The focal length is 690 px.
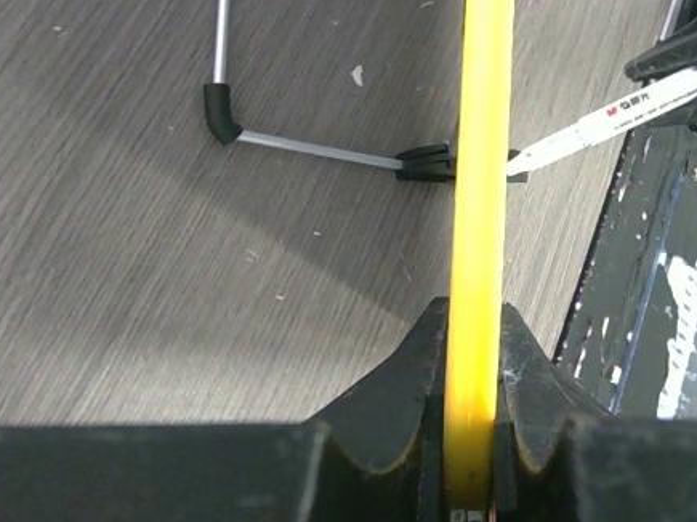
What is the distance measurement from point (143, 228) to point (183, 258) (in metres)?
0.02

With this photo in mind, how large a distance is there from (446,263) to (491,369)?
27.9 centimetres

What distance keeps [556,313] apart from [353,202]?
156mm

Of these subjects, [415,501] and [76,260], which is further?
[76,260]

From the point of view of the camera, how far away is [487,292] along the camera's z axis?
0.315 feet

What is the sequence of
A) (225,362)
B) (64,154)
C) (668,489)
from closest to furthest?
(668,489)
(64,154)
(225,362)

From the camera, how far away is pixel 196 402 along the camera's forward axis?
30.3cm

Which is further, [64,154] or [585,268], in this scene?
[585,268]

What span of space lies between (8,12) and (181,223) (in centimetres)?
9.8

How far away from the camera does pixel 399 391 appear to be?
9.5 cm

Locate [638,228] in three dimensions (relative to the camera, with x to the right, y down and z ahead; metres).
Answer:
(0.203, -0.023, 0.458)

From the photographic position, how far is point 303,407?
0.33 meters

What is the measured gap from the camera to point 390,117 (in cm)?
35.7

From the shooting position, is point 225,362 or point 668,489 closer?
point 668,489

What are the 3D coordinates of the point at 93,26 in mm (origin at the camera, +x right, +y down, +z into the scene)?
(-97, -92, 289)

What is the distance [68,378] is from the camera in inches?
11.03

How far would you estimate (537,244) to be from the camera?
0.41m

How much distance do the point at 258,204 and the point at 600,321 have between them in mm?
242

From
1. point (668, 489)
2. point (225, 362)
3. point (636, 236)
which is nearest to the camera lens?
point (668, 489)

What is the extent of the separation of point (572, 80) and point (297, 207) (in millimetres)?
216

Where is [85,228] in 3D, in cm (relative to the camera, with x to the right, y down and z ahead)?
(-9.7, -1.3, 28.5)

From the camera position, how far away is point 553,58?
422 mm

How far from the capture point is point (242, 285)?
1.034 feet
